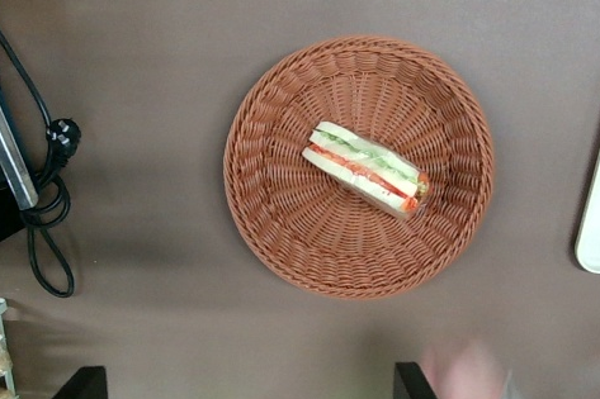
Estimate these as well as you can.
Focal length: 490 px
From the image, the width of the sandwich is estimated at 5.1 cm.
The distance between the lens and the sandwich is 49.3 cm.
